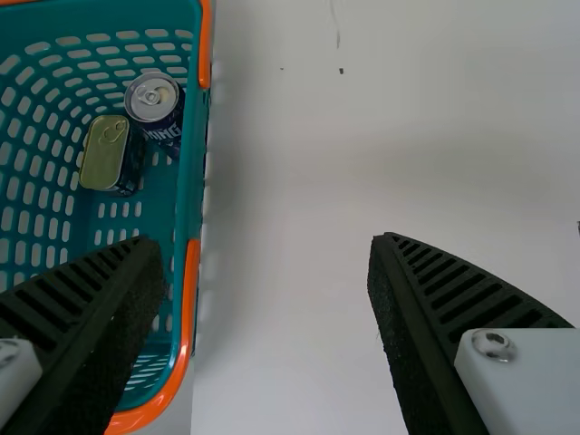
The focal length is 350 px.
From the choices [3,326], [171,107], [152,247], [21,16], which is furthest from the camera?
[21,16]

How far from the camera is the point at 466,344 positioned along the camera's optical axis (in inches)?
2.64

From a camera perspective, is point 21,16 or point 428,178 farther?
point 21,16

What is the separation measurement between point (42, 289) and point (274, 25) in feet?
1.137

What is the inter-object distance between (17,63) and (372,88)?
383mm

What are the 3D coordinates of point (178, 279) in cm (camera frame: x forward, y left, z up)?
(23.9, 7.6, -4.6)

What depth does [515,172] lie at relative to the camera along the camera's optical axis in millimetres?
299

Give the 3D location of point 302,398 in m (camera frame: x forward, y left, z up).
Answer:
(0.273, -0.010, -0.145)

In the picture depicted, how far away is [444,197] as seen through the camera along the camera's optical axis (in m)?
0.300

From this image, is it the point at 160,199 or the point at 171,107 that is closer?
the point at 171,107

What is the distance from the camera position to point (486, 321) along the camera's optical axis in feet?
0.260

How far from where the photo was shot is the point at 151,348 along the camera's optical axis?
0.379 m

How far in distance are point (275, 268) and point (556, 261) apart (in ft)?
0.745

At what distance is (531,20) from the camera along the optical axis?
332 millimetres

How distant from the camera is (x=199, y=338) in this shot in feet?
0.956

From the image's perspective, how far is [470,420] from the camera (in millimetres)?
60

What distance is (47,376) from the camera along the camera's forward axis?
64 mm

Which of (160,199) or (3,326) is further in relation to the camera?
(160,199)

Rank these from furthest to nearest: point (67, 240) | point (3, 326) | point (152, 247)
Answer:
point (67, 240)
point (152, 247)
point (3, 326)

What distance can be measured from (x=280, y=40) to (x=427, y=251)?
0.314 m

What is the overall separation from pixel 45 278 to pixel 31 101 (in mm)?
427

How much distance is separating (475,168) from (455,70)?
0.097m

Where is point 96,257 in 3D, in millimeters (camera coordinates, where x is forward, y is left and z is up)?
(96, 53, -13)
